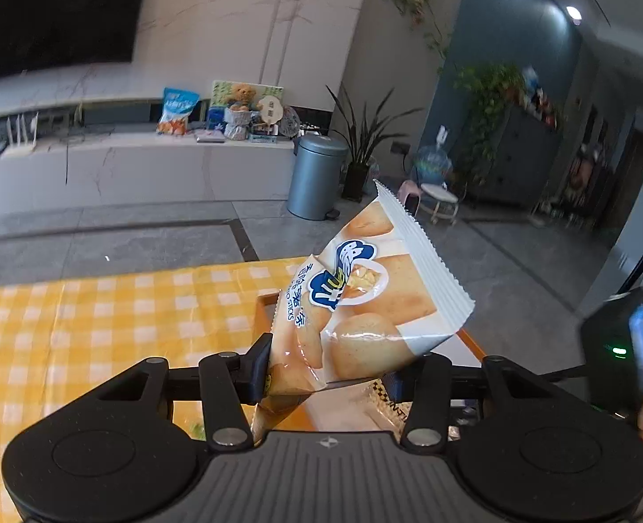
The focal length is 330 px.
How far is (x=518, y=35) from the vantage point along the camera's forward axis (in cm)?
195.1

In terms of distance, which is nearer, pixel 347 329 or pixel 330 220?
pixel 347 329

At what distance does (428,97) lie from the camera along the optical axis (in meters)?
2.053

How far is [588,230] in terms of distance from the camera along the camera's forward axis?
11.143 ft

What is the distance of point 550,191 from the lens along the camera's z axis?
319.5cm

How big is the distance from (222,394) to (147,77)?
1.758m

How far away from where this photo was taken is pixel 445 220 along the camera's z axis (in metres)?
2.108

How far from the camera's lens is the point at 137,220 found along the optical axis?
4.315 feet

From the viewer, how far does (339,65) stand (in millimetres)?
1693

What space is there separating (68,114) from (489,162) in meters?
2.806

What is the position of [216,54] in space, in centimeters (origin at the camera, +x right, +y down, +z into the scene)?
(-54.0, -104.7, 138.6)

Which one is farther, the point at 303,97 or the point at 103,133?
the point at 303,97

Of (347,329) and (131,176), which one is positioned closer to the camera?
(347,329)

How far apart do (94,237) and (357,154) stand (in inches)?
58.78

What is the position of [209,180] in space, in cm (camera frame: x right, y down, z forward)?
(-55.0, -39.6, 153.2)

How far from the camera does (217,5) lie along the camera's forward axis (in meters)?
1.226

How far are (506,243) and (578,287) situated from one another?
0.642 meters

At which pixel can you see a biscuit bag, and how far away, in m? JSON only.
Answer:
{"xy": [362, 307], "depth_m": 0.094}
